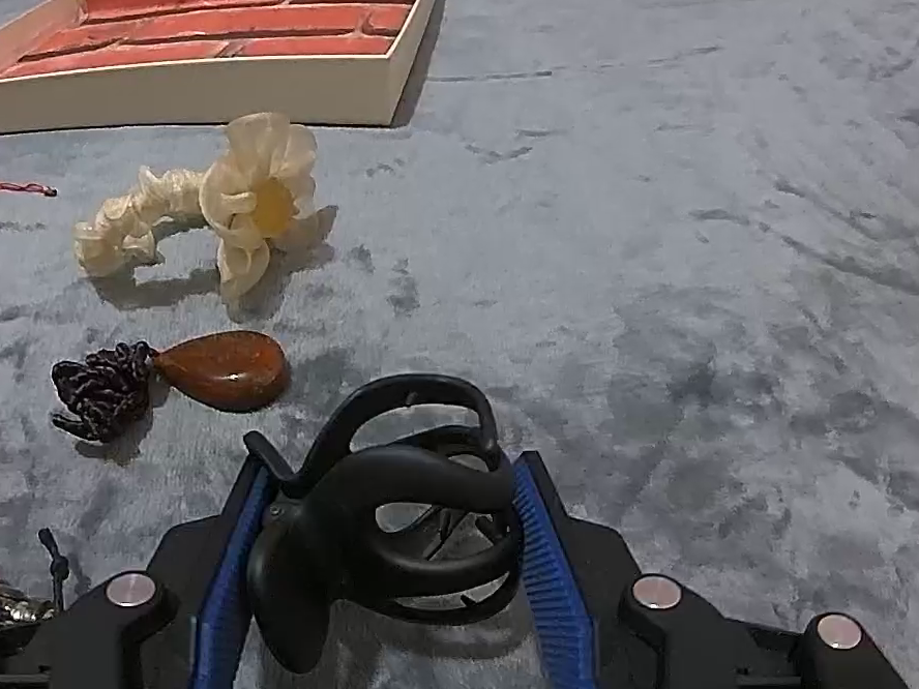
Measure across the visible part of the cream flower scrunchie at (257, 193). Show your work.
Real size: about 4.4 cm
Opposite edges: (170, 170), (262, 274)
Size in pixels = sqrt((262 - 170)^2 + (274 - 170)^2) = 139 px
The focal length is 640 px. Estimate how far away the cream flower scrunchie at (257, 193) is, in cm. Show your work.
Distance from the camera = focal length * real size / size in pixels = 640 * 4.4 / 139 = 20.3 cm
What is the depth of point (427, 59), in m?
0.360
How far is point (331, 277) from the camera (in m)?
0.215
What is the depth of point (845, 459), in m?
0.153
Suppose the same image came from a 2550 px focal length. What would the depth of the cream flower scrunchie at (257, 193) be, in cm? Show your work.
Distance from the camera = focal length * real size / size in pixels = 2550 * 4.4 / 139 = 80.7 cm
